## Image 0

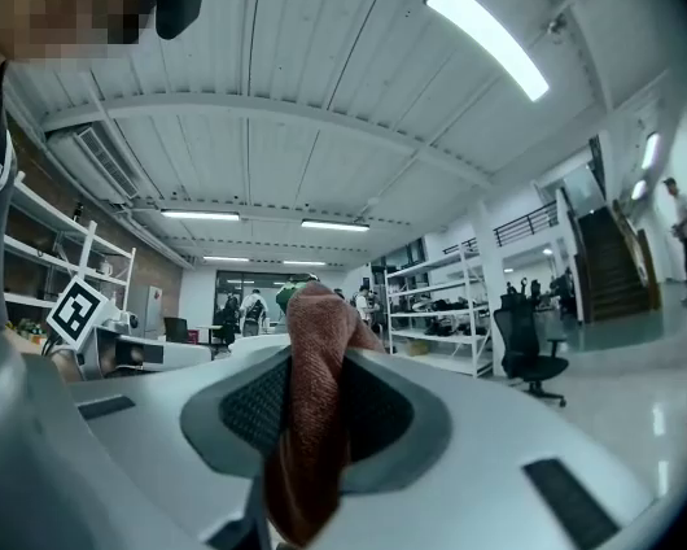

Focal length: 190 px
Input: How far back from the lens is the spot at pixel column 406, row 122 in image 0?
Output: 1.64 m.
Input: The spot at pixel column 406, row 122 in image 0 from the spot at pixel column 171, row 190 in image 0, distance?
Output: 3.41 m.
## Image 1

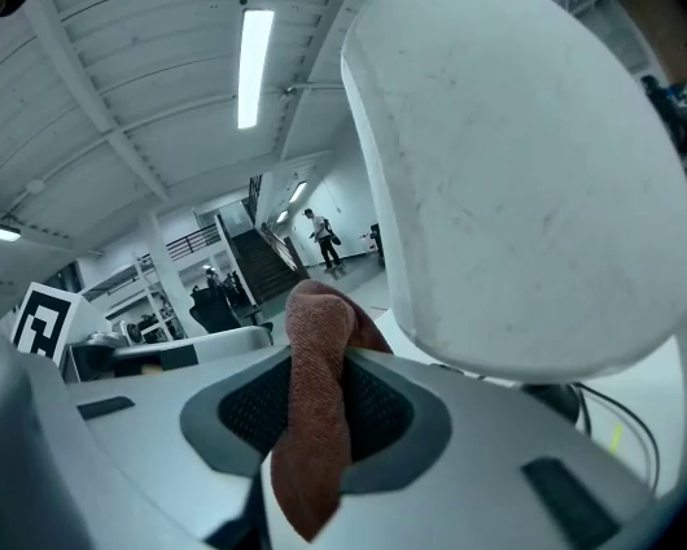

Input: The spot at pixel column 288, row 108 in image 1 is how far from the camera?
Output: 1.95 m.
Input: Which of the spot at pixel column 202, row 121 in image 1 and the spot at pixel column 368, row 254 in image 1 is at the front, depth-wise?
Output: The spot at pixel column 202, row 121 in image 1.
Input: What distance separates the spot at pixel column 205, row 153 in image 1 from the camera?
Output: 1.98 m.
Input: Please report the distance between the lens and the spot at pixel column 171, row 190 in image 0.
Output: 2.17 m.
